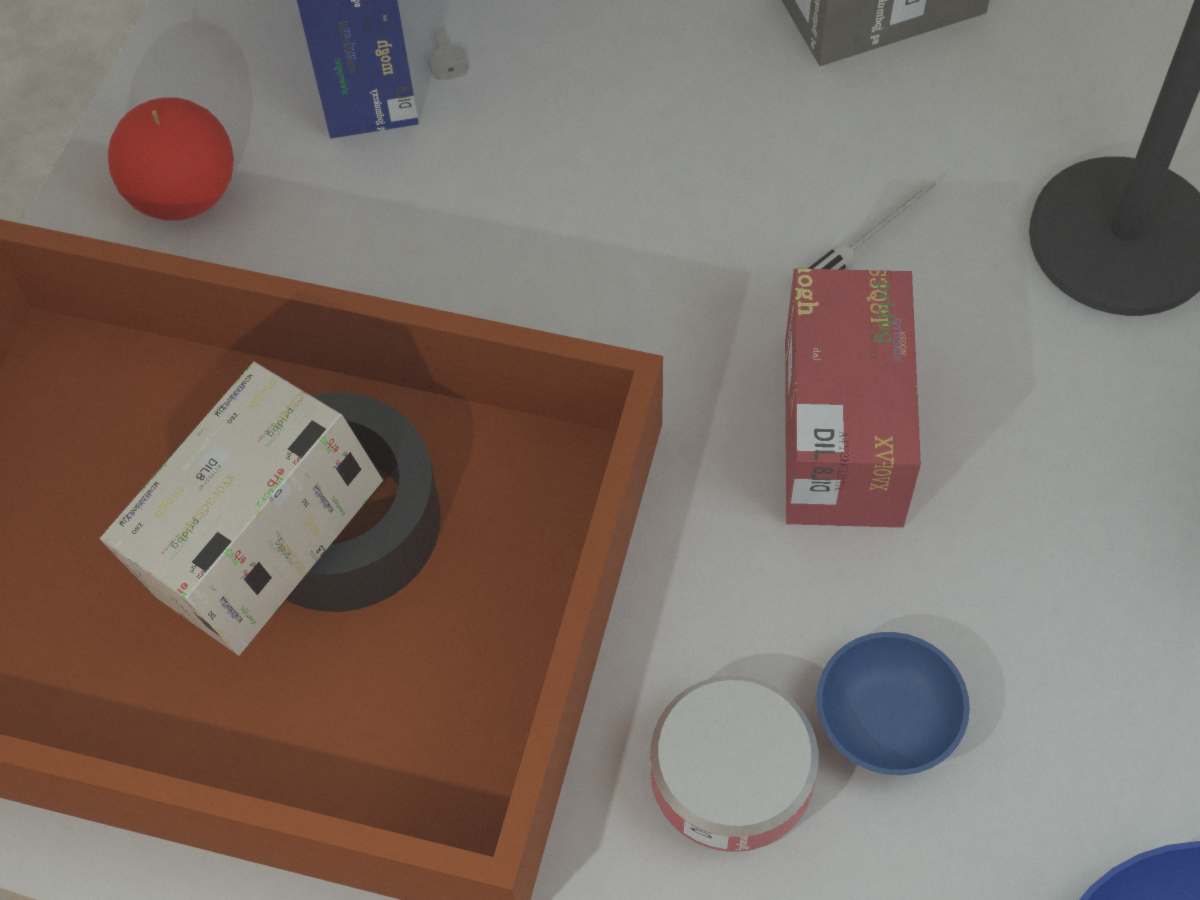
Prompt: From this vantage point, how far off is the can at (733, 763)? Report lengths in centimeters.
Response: It's about 91.8 centimeters away.

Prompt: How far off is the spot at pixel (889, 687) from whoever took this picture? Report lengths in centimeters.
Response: About 96.9 centimeters.

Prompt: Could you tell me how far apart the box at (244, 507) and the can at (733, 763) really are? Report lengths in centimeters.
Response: That's roughly 27.4 centimeters.

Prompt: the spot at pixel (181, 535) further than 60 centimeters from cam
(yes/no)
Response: yes

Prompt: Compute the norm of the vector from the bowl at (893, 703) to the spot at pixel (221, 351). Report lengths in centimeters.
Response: It's about 44.0 centimeters.

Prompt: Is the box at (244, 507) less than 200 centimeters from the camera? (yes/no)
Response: yes

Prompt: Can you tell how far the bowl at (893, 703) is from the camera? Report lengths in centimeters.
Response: 96.4 centimeters.

